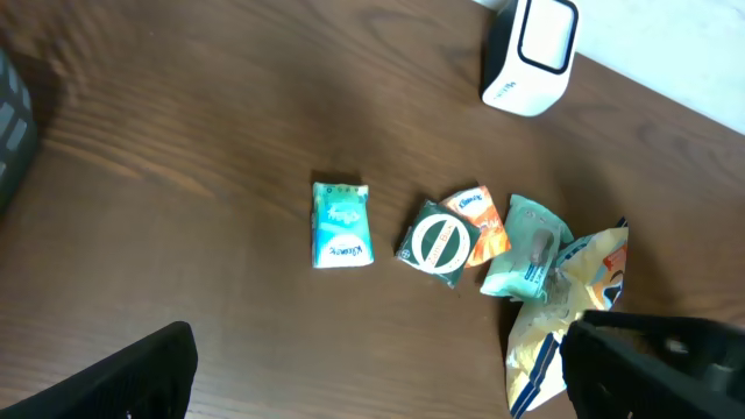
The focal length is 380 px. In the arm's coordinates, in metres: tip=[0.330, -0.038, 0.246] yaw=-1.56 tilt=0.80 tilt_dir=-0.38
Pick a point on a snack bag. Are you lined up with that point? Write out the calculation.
Snack bag: pixel (569, 304)
Spot straight below the gripper: (265, 321)
Gap right in the image ≈ 0.278 m
Gap up in the image ≈ 0.017 m
Image right, in the arm's axes = (cos(yaw), sin(yaw)) = (cos(-1.56), sin(-1.56)) = (0.011, -1.000)
Image up, in the arm's axes = (-sin(yaw), cos(yaw)) = (1.000, 0.011)
Move = gap right × image right + gap up × image up = 0.278 × (0.011, -1.000) + 0.017 × (1.000, 0.011) = (0.020, -0.278) m
Goal = tip + move = (0.330, -0.038) + (0.020, -0.278) = (0.350, -0.316) m
Distance to move = √(0.020² + (-0.278)²) = 0.279 m
Lined up (within 0.02 m)? 0.279 ≥ 0.02, so no
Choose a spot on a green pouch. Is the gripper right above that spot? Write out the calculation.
Green pouch: pixel (530, 251)
Spot straight below the gripper: (265, 321)
Gap right in the image ≈ 0.255 m
Gap up in the image ≈ 0.070 m
Image right, in the arm's axes = (cos(yaw), sin(yaw)) = (cos(-1.56), sin(-1.56)) = (0.011, -1.000)
Image up, in the arm's axes = (-sin(yaw), cos(yaw)) = (1.000, 0.011)
Move = gap right × image right + gap up × image up = 0.255 × (0.011, -1.000) + 0.070 × (1.000, 0.011) = (0.073, -0.254) m
Goal = tip + move = (0.330, -0.038) + (0.073, -0.254) = (0.403, -0.292) m
Distance to move = √(0.073² + (-0.254)²) = 0.264 m
Lined up (within 0.02 m)? 0.264 ≥ 0.02, so no
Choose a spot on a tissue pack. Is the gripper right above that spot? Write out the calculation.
Tissue pack: pixel (341, 225)
Spot straight below the gripper: (265, 321)
Gap right in the image ≈ 0.055 m
Gap up in the image ≈ 0.082 m
Image right, in the arm's axes = (cos(yaw), sin(yaw)) = (cos(-1.56), sin(-1.56)) = (0.011, -1.000)
Image up, in the arm's axes = (-sin(yaw), cos(yaw)) = (1.000, 0.011)
Move = gap right × image right + gap up × image up = 0.055 × (0.011, -1.000) + 0.082 × (1.000, 0.011) = (0.083, -0.054) m
Goal = tip + move = (0.330, -0.038) + (0.083, -0.054) = (0.413, -0.092) m
Distance to move = √(0.083² + (-0.054)²) = 0.099 m
Lined up (within 0.02 m)? 0.099 ≥ 0.02, so no
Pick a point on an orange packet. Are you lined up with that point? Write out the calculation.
Orange packet: pixel (483, 221)
Spot straight below the gripper: (265, 321)
Gap right in the image ≈ 0.205 m
Gap up in the image ≈ 0.100 m
Image right, in the arm's axes = (cos(yaw), sin(yaw)) = (cos(-1.56), sin(-1.56)) = (0.011, -1.000)
Image up, in the arm's axes = (-sin(yaw), cos(yaw)) = (1.000, 0.011)
Move = gap right × image right + gap up × image up = 0.205 × (0.011, -1.000) + 0.100 × (1.000, 0.011) = (0.102, -0.204) m
Goal = tip + move = (0.330, -0.038) + (0.102, -0.204) = (0.432, -0.242) m
Distance to move = √(0.102² + (-0.204)²) = 0.228 m
Lined up (within 0.02 m)? 0.228 ≥ 0.02, so no
